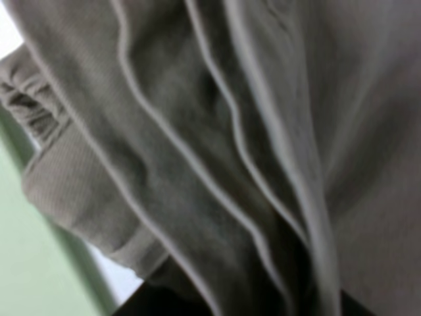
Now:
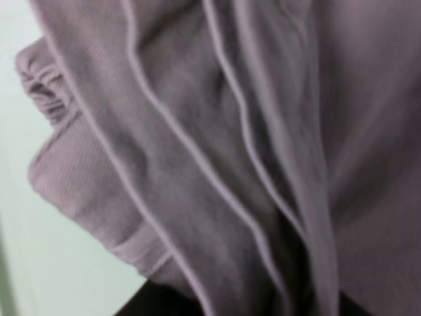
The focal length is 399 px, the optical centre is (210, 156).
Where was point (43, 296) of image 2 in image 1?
out of view
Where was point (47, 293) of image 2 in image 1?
out of view
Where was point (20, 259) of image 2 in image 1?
out of view
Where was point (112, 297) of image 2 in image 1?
out of view
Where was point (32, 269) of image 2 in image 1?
out of view
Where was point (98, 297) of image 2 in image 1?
out of view
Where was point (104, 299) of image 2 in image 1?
out of view
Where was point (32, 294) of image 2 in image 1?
out of view
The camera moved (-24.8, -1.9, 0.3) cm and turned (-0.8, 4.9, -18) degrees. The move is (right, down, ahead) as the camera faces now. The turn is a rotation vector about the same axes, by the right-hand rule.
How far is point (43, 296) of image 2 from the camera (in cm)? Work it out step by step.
Same point in image 1: out of view, so can't triangulate
Depth: about 26.6 cm
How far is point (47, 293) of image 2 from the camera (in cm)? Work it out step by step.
Same point in image 1: out of view, so can't triangulate
Depth: about 26.5 cm
